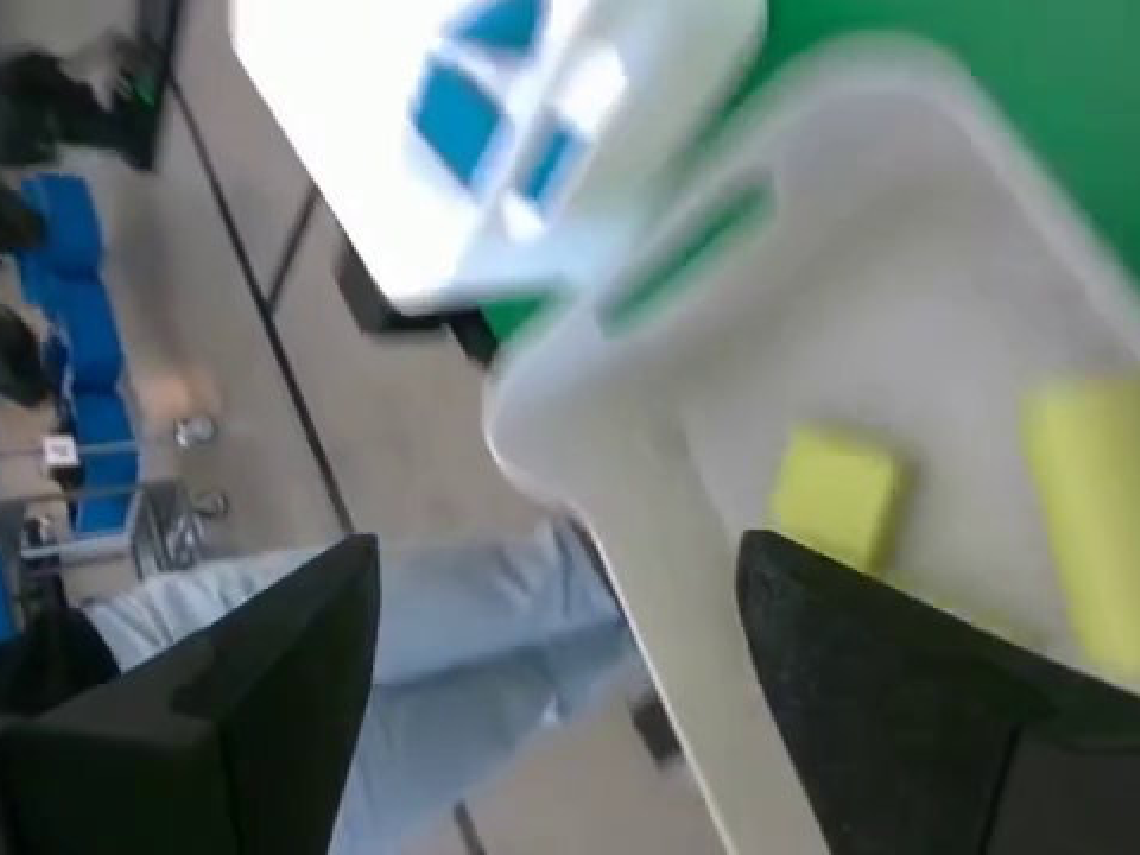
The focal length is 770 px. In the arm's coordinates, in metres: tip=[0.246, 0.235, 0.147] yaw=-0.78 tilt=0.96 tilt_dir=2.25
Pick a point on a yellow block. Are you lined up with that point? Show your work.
Yellow block: pixel (1129, 488)
Going straight down, the gripper lands at: (998, 417)
Error right in the image ≈ 0.034 m
Error up in the image ≈ -0.004 m
Image right, in the arm's axes = (cos(yaw), sin(yaw)) = (cos(-0.78), sin(-0.78)) = (0.711, -0.703)
Image up, in the arm's axes = (-sin(yaw), cos(yaw)) = (0.703, 0.711)
Move = error right × image right + error up × image up = 0.034 × (0.711, -0.703) + (-0.004) × (0.703, 0.711) = (0.021, -0.027) m
New position = tip + move = (0.246, 0.235) + (0.021, -0.027) = (0.267, 0.208) m
Length of the move = √(0.021² + (-0.027)²) = 0.034 m
Lined up (within 0.02 m)? 0.034 ≥ 0.02, so no
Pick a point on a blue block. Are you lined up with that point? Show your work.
Blue block: pixel (459, 115)
Going straight down, the gripper lands at: (998, 417)
Error right in the image ≈ -0.208 m
Error up in the image ≈ 0.090 m
Image right, in the arm's axes = (cos(yaw), sin(yaw)) = (cos(-0.78), sin(-0.78)) = (0.711, -0.703)
Image up, in the arm's axes = (-sin(yaw), cos(yaw)) = (0.703, 0.711)
Move = error right × image right + error up × image up = -0.208 × (0.711, -0.703) + 0.090 × (0.703, 0.711) = (-0.085, 0.210) m
New position = tip + move = (0.246, 0.235) + (-0.085, 0.210) = (0.161, 0.445) m
Length of the move = √((-0.085)² + 0.210²) = 0.227 m
Lined up (within 0.02 m)? 0.227 ≥ 0.02, so no
